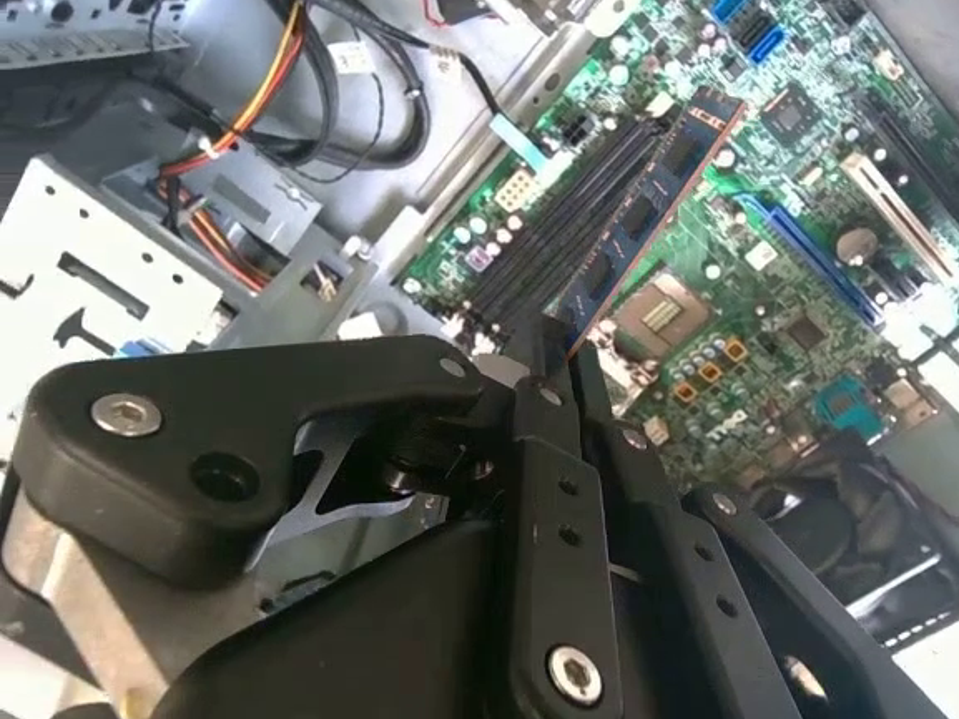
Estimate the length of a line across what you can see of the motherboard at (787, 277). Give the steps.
Real size ≈ 25.0 cm
Edges: (567, 88), (930, 400)
Size in pixels = sqrt((930 - 567)^2 + (400 - 88)^2) = 479 px
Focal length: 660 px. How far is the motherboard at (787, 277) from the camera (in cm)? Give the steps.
Distance from the camera = focal length * real size / size in pixels = 660 * 25.0 / 479 = 34.4 cm
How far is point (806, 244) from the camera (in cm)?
32.6
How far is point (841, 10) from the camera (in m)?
0.276
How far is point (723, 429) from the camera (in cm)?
39.5
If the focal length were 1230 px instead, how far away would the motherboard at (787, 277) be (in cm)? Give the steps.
Distance from the camera = focal length * real size / size in pixels = 1230 * 25.0 / 479 = 64.2 cm
